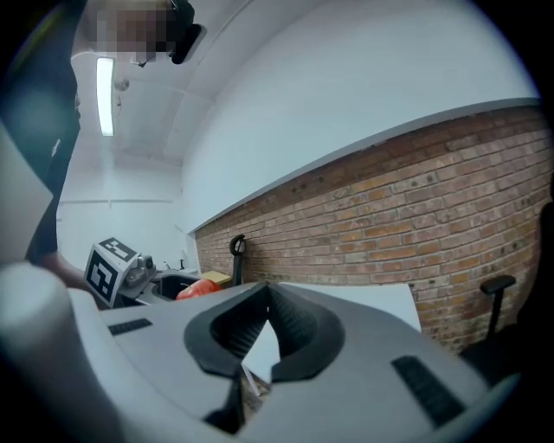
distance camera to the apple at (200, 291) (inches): 6.1
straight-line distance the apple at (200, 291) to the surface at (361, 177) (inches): 28.1
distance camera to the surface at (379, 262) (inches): 19.8
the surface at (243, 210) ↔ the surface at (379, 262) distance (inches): 40.2
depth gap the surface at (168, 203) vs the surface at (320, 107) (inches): 55.7
